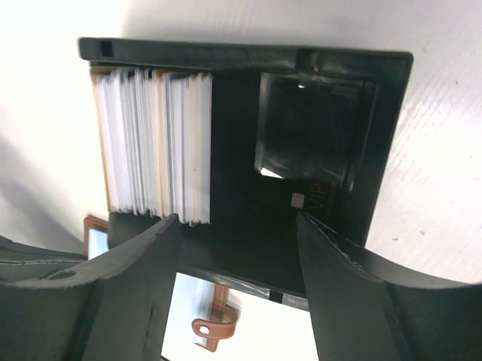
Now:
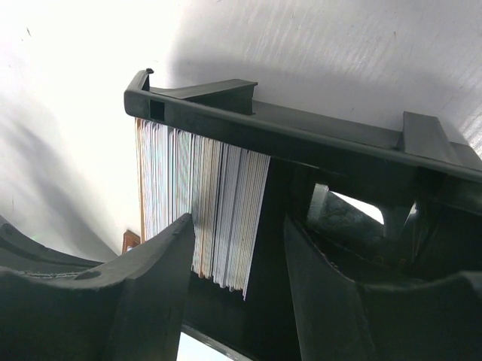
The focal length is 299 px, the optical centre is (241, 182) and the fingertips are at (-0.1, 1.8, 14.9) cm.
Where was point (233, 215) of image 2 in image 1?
[183, 149]
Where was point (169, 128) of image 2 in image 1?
[120, 76]
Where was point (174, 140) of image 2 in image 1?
[125, 89]
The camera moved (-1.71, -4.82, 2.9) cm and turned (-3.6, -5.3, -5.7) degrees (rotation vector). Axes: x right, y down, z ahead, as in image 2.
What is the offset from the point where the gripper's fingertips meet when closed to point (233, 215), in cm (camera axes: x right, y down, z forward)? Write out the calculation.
In image 1: (183, 149)
Lens distortion: small
Corrected for the turn = (183, 149) rotated by (3.6, 5.3, 5.7) degrees = (215, 126)
Parallax in y = 126 − 215 = -89 px
Pixels from centre = 126 − 182 = -56 px
Depth = (focal length × move down − pixels from centre × move ahead) / parallax = (299 × (-4.82) − (-56) × 2.9) / (-89) = (-1441.18 − (-162.4)) / (-89) = -1278.78 / (-89) = 14.4 cm
Right of the camera = (x − centre x) × depth / focal length = (233 − 241) × 14.4 / 299 = -0.4 cm
Down from the camera = (y − centre y) × depth / focal length = (215 − 182) × 14.4 / 299 = 1.6 cm
From the fingertips = (right, down, depth) − fingertips = (-0.4, 1.6, 14.4) − (-0.1, 1.8, 14.9) = (-0.3, -0.2, -0.5) cm
Is that point where the fingertips would close? yes
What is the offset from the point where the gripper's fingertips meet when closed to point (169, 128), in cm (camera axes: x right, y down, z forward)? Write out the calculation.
In image 1: (120, 76)
Lens distortion: small
Corrected for the turn = (120, 76) rotated by (3.6, 5.3, 5.7) degrees = (160, 48)
Parallax in y = 48 − 128 = -80 px
Pixels from centre = 48 − 182 = -134 px
Depth = (focal length × move down − pixels from centre × move ahead) / parallax = (299 × (-4.82) − (-134) × 2.9) / (-80) = (-1441.18 − (-388.6)) / (-80) = -1052.58 / (-80) = 13.2 cm
Right of the camera = (x − centre x) × depth / focal length = (169 − 241) × 13.2 / 299 = -3.2 cm
Down from the camera = (y − centre y) × depth / focal length = (128 − 182) × 13.2 / 299 = -2.4 cm
From the fingertips = (right, down, depth) − fingertips = (-3.2, -2.4, 13.2) − (-0.1, 1.8, 14.9) = (-3.1, -4.2, -1.7) cm
Is that point where the fingertips would close? no
